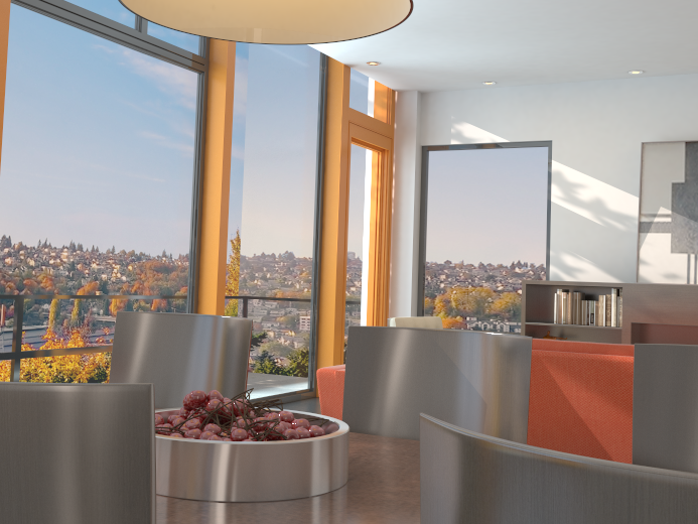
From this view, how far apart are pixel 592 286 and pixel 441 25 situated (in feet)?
10.0

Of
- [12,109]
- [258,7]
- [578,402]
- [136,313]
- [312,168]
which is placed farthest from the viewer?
[312,168]

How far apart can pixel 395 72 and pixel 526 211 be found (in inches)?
76.9

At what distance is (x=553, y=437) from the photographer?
4.11 m

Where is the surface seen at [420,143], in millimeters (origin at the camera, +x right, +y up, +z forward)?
(768, 1275, 9596)

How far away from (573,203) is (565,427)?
16.8 ft

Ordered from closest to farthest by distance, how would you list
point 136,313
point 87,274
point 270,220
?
1. point 136,313
2. point 87,274
3. point 270,220

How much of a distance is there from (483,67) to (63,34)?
4.28 m

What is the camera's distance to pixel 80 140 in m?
5.54

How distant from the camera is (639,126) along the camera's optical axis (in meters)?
8.62

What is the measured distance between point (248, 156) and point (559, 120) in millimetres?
3408

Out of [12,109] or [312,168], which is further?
[312,168]

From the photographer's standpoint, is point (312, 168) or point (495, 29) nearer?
point (495, 29)

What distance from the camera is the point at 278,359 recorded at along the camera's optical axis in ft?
25.7

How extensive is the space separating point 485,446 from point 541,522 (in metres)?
0.07

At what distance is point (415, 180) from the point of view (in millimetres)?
9490

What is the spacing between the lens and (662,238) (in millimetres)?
8215

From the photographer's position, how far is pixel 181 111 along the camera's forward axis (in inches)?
255

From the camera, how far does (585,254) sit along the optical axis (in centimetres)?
880

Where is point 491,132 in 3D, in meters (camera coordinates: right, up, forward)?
(1.47, 1.34, 9.26)

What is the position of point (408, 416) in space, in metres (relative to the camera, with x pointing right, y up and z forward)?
(0.15, -0.39, 2.30)

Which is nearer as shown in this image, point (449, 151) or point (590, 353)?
point (590, 353)

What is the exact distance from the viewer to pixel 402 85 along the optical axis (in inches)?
364
